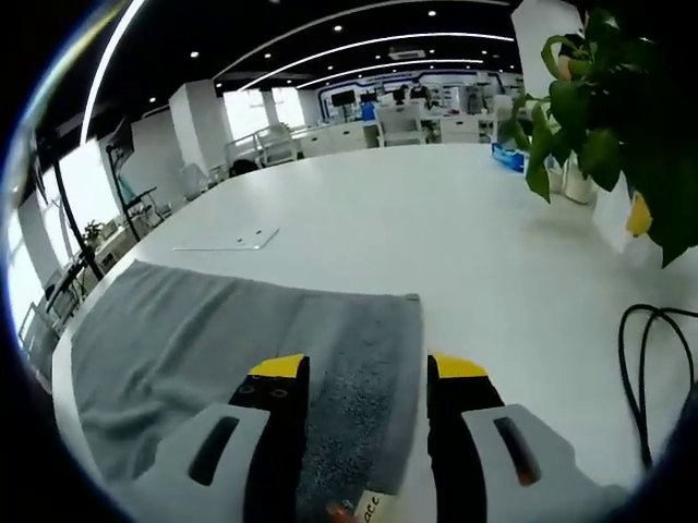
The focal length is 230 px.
- Compute the depth of the spot at (335,391) in camera coordinates.
- about 125 mm
- Hey, which is nearer the camera, the spot at (299,67) or the spot at (531,265)?
- the spot at (531,265)
- The spot at (485,316) is it farther from camera than the spot at (426,133)? Answer yes or no.
- no
- Give the depth of the towel at (207,350) relative to the camera.
- about 161 mm
- How far apart are the spot at (531,265) and the towel at (207,350) in real space, point to point?
- about 309 mm
- Tell me if the spot at (237,344) is nearer to the camera than 300 mm. Answer yes or no.
- yes
- Distance of the spot at (536,288) from camera < 300 mm? Answer yes or no.
- yes
